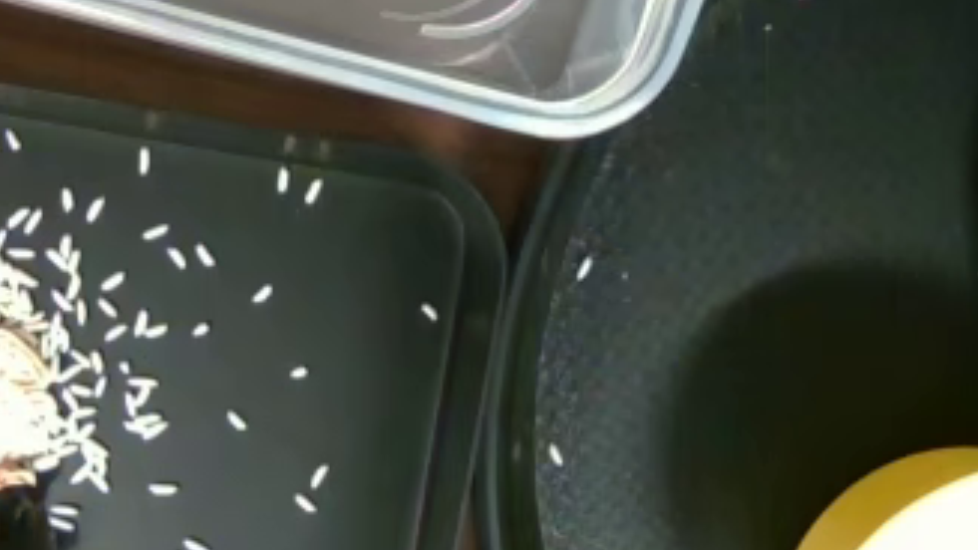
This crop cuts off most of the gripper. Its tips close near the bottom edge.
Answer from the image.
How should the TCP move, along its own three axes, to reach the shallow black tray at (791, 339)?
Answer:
Right: 6.9 centimeters, down: 7.9 centimeters, forward: 14.7 centimeters.
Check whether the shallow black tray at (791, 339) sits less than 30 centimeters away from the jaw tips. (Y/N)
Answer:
Y.
